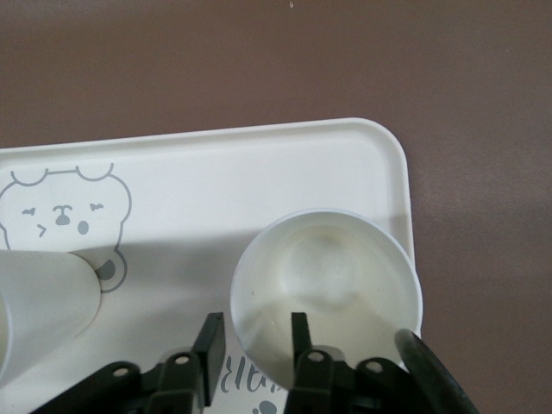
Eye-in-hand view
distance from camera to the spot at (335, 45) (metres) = 0.23
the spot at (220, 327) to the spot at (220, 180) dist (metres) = 0.11
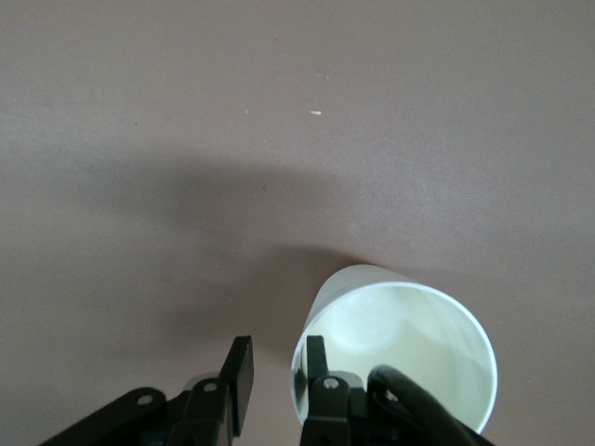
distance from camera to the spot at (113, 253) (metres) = 0.21
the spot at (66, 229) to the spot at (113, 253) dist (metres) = 0.03
